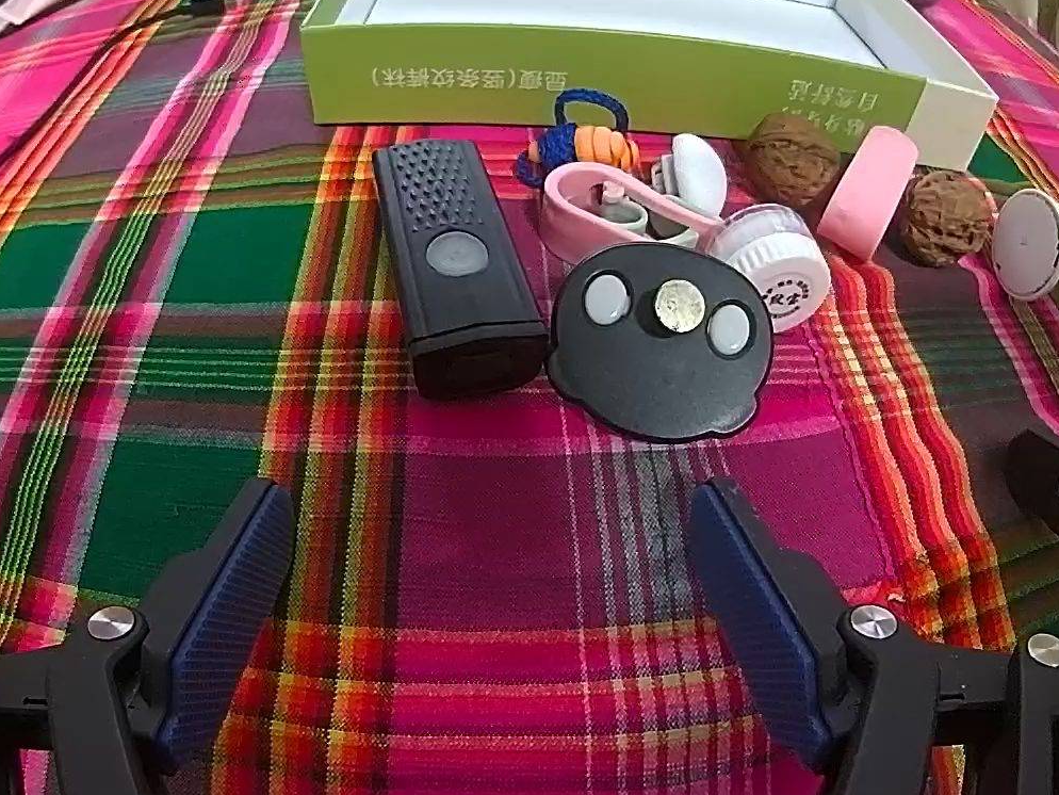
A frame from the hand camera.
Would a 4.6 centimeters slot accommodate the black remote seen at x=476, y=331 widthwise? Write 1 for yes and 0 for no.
1

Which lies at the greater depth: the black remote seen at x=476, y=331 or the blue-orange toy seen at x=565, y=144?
blue-orange toy

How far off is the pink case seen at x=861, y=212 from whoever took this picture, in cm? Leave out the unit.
15.2

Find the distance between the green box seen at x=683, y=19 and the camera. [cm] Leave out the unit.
26.1

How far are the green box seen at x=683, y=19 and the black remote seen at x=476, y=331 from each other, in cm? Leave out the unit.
21.4

